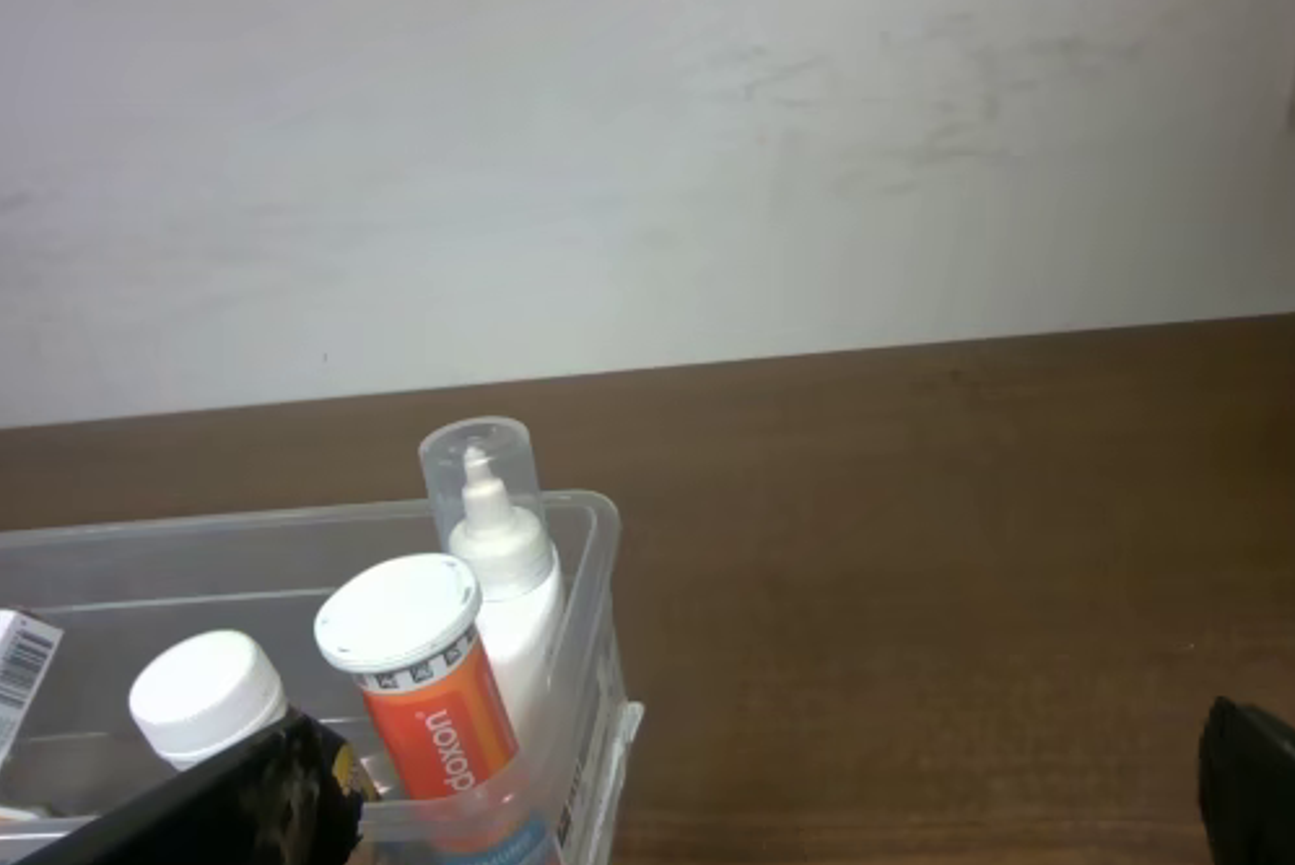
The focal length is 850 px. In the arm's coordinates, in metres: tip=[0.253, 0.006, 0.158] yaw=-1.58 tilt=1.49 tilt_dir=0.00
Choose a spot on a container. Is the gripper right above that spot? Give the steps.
Container: at (587, 546)
Going straight down, the gripper lands: below the image
Offset right in the image ≈ -0.053 m
Offset up in the image ≈ 0.155 m
Image right, in the arm's axes = (cos(yaw), sin(yaw)) = (cos(-1.58), sin(-1.58)) = (-0.009, -1.000)
Image up, in the arm's axes = (-sin(yaw), cos(yaw)) = (1.000, -0.009)
Move = offset right × image right + offset up × image up = -0.053 × (-0.009, -1.000) + 0.155 × (1.000, -0.009) = (0.155, 0.052) m
New position = tip + move = (0.253, 0.006) + (0.155, 0.052) = (0.408, 0.058) m
Length of the move = √(0.155² + 0.052²) = 0.163 m
Lined up (within 0.02 m)? 0.163 ≥ 0.02, so no
